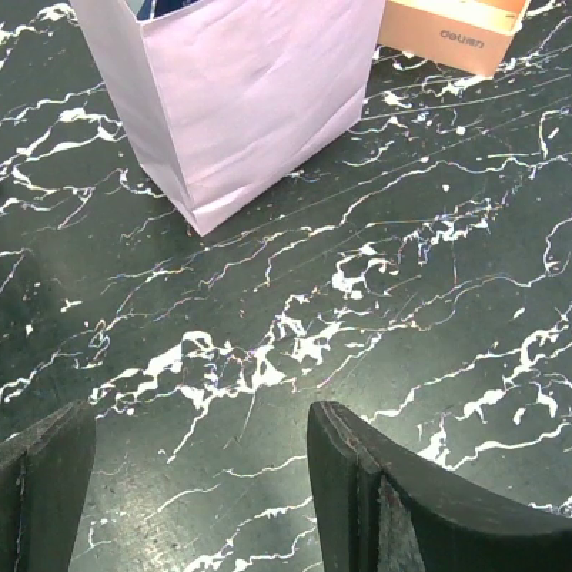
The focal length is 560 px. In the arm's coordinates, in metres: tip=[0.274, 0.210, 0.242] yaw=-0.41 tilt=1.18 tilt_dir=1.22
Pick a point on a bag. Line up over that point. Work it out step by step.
Bag: at (228, 92)
Going straight down, the gripper lands at: (251, 473)
Error right in the image: about 0.000 m
Error up in the image: about 0.171 m
Image right, in the arm's axes = (cos(yaw), sin(yaw)) = (cos(-0.41), sin(-0.41)) = (0.917, -0.399)
Image up, in the arm's axes = (-sin(yaw), cos(yaw)) = (0.399, 0.917)
Move = error right * image right + error up * image up = 0.000 * (0.917, -0.399) + 0.171 * (0.399, 0.917) = (0.068, 0.157) m
Goal = tip + move = (0.274, 0.210) + (0.068, 0.157) = (0.342, 0.367) m
Distance to move = sqrt(0.068^2 + 0.157^2) = 0.171 m
Lined up before the move (within 0.02 m)? 0.171 >= 0.02, so no
